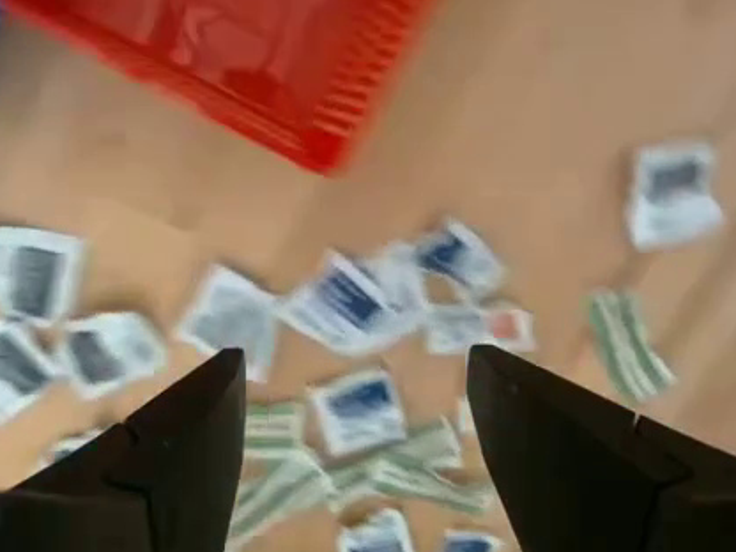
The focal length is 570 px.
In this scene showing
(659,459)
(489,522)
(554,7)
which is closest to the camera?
(659,459)

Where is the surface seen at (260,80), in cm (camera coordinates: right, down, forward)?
(-5.3, -9.6, 27.5)

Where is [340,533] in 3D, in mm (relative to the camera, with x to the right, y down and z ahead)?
(-18, 161, 359)

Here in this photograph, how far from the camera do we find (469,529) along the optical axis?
380mm

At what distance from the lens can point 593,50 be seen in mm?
312

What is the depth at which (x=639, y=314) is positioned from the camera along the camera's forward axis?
363mm

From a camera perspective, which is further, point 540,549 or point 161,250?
point 161,250

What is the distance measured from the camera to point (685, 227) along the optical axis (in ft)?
1.143

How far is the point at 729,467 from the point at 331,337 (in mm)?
262

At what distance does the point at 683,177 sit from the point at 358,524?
27.8 centimetres

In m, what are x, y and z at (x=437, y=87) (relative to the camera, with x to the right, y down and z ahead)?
(0.035, -0.097, 0.298)

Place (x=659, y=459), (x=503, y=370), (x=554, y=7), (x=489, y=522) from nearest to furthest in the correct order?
(x=659, y=459) → (x=503, y=370) → (x=554, y=7) → (x=489, y=522)

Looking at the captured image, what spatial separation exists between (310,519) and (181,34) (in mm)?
285

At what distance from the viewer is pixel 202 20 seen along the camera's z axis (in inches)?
10.28

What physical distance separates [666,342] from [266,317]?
0.246m

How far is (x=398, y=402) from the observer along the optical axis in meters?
0.344

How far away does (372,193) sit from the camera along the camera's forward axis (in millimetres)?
306

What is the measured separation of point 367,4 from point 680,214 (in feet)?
0.698

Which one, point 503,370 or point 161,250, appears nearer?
point 503,370

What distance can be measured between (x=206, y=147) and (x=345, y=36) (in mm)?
88

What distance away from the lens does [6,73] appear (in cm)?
24.8

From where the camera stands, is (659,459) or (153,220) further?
(153,220)

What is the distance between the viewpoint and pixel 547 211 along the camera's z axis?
13.04 inches
